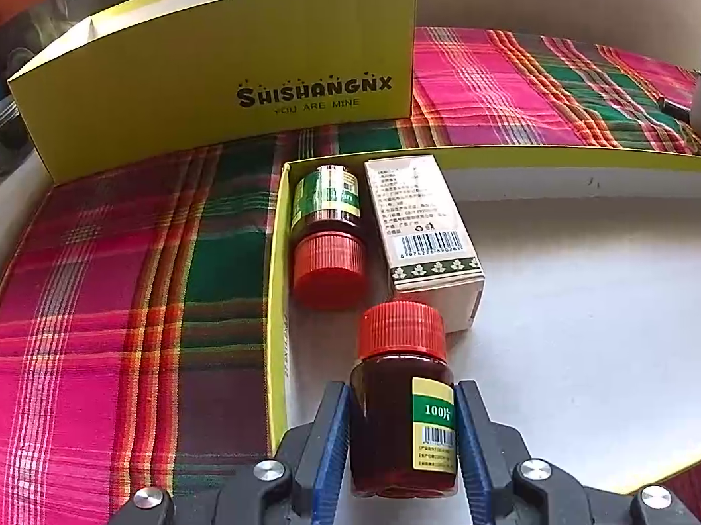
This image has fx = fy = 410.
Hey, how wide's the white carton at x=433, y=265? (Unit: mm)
30 millimeters
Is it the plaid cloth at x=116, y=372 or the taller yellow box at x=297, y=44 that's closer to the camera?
The plaid cloth
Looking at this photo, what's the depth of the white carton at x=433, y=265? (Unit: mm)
133 millimeters
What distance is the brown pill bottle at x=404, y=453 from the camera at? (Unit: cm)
9.5 centimeters
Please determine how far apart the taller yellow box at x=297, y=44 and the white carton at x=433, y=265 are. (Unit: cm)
15.7 centimeters
